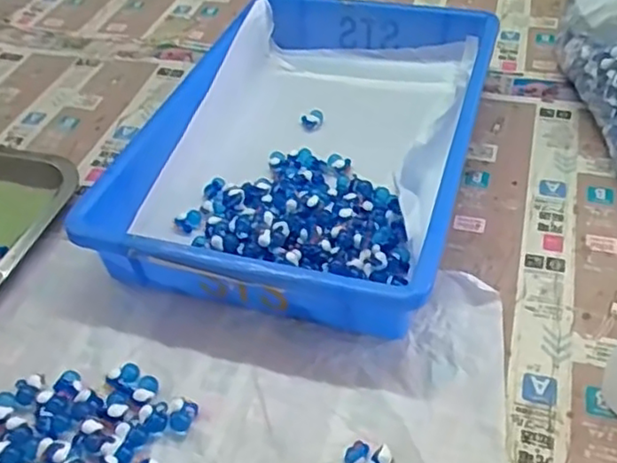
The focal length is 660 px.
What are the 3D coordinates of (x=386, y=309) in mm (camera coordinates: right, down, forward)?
(46, 46, 385)

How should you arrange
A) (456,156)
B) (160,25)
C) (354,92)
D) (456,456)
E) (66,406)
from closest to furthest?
(456,456) → (66,406) → (456,156) → (354,92) → (160,25)

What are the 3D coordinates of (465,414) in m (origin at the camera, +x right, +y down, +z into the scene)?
(0.092, 0.107, 0.381)

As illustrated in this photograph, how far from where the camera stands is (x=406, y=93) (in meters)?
0.617

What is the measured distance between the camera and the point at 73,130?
620mm

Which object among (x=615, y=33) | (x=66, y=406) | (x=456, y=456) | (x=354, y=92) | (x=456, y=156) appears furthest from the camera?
(x=354, y=92)

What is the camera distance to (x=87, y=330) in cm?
45.0

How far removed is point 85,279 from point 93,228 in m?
0.050

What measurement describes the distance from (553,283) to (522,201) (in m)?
0.086

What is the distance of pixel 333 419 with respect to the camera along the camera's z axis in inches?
15.33

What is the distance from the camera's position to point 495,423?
0.376 m

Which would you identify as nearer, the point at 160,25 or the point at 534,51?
the point at 534,51

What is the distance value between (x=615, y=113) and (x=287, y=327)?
1.022 feet

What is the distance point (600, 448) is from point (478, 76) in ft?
1.001

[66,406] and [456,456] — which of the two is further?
[66,406]

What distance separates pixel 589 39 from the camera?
0.571 meters

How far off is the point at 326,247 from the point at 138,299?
138mm

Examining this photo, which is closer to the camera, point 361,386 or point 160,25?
point 361,386

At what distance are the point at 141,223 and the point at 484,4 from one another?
48.6cm

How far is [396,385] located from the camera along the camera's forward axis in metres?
0.395

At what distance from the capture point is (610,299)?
17.16 inches

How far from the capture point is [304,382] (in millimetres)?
406

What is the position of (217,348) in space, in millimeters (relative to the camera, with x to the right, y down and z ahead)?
(-61, 78, 440)
